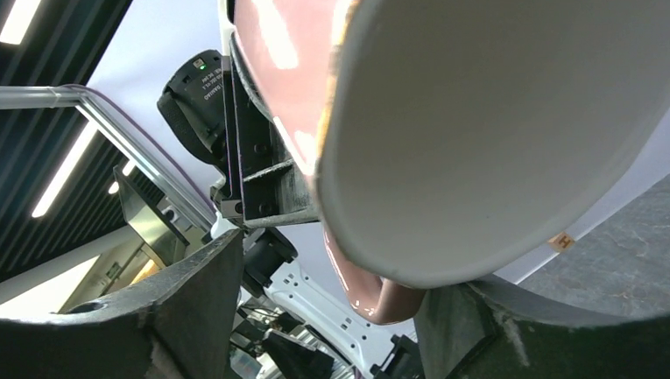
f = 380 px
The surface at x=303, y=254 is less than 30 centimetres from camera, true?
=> no
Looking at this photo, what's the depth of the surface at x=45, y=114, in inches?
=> approximately 102.0 inches
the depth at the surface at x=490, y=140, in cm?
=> approximately 6.6 centimetres
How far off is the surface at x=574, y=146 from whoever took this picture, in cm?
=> approximately 7.6 centimetres
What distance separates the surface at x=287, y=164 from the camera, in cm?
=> approximately 16.9 centimetres
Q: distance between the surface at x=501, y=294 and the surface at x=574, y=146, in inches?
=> approximately 1.3 inches
